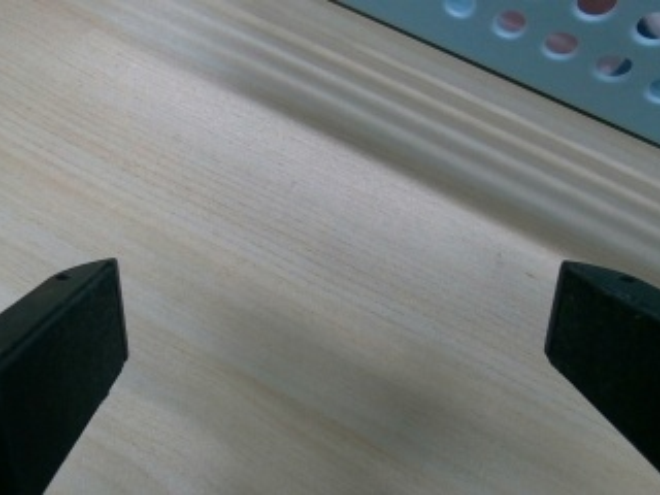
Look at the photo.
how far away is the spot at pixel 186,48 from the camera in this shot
About 149 mm from the camera.
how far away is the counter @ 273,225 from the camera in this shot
About 135 mm from the camera.
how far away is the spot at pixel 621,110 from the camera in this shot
About 139 mm from the camera.
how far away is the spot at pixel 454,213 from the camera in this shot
About 139 mm from the camera.
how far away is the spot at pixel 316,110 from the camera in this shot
About 145 mm from the camera.
